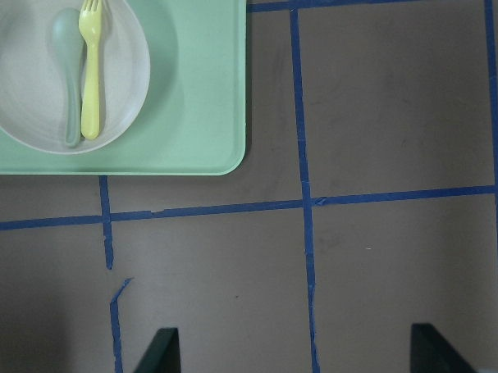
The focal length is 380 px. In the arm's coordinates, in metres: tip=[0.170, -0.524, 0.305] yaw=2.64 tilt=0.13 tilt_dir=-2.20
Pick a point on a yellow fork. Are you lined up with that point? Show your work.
Yellow fork: pixel (90, 20)
Where the gripper would land: (272, 250)
Error right in the picture: about -0.205 m
Error up in the picture: about 0.271 m
Picture right, in the arm's axes = (cos(yaw), sin(yaw)) = (cos(2.64), sin(2.64)) = (-0.877, 0.481)
Picture up, in the arm's axes = (-sin(yaw), cos(yaw)) = (-0.481, -0.877)
Move = error right * picture right + error up * picture up = -0.205 * (-0.877, 0.481) + 0.271 * (-0.481, -0.877) = (0.049, -0.336) m
Target = tip + move = (0.170, -0.524) + (0.049, -0.336) = (0.219, -0.860) m
Length of the move = sqrt(0.049^2 + (-0.336)^2) = 0.340 m
Lined up (within 0.02 m)? 0.340 >= 0.02, so no
